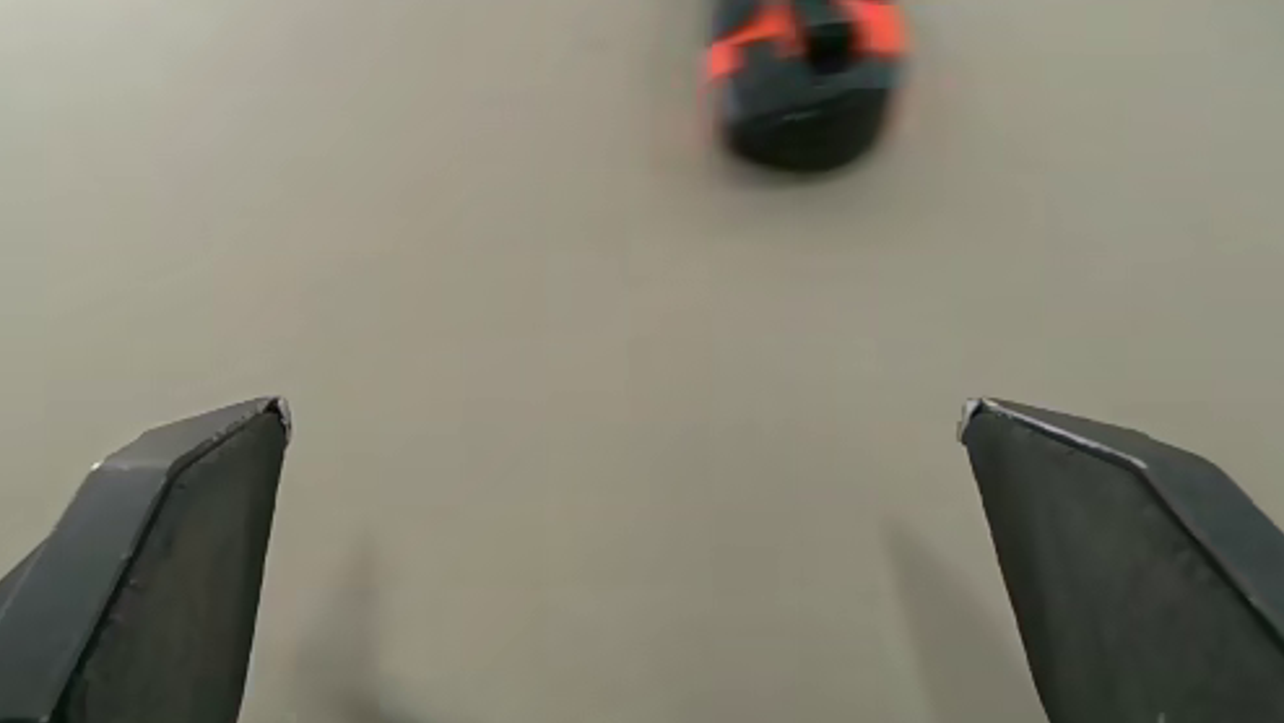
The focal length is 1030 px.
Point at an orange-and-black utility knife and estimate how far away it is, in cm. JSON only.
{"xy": [809, 27], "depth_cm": 18.3}
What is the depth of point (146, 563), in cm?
7.0
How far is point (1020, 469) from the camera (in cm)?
9.5
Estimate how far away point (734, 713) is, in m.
0.12
